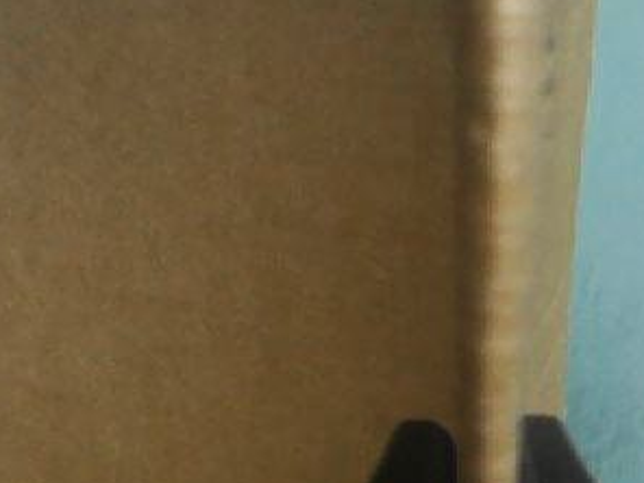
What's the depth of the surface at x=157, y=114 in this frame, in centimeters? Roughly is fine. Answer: 18 cm
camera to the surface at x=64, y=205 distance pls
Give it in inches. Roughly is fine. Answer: 7 in
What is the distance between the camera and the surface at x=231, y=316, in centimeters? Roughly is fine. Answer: 19 cm
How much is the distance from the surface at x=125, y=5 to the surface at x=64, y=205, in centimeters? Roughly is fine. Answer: 4 cm
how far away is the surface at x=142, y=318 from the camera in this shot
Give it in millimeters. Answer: 192 mm
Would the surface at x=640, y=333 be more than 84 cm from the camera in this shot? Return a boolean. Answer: False
